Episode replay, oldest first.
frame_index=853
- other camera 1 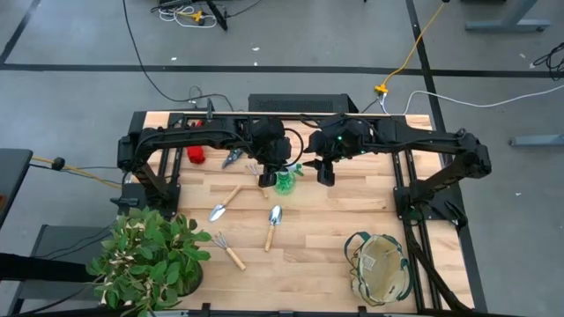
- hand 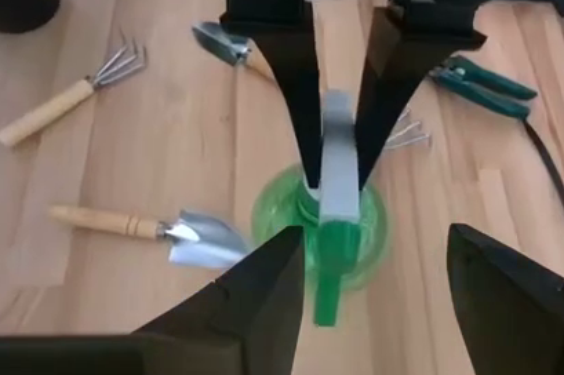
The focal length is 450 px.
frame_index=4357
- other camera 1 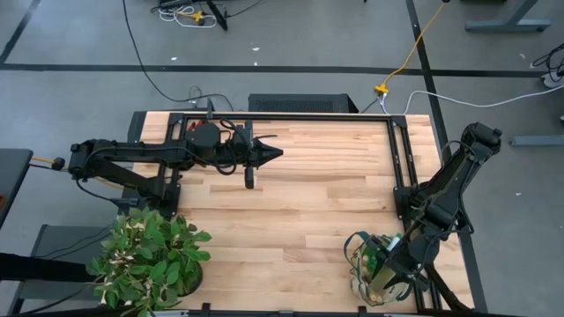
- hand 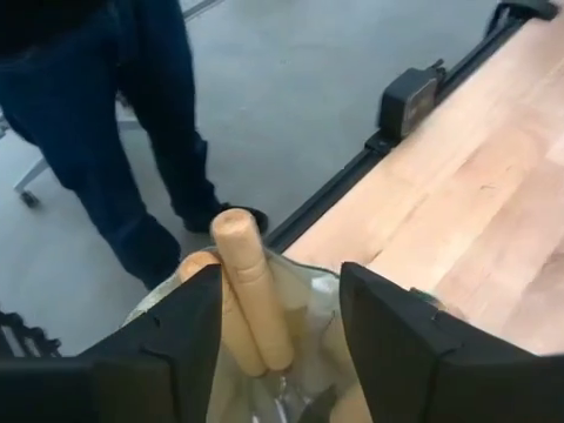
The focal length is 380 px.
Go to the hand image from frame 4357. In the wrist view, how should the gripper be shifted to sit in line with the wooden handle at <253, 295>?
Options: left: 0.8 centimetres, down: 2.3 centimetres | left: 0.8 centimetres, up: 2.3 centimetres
left: 0.8 centimetres, down: 2.3 centimetres
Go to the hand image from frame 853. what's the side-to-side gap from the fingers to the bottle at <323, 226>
left: 1.5 centimetres
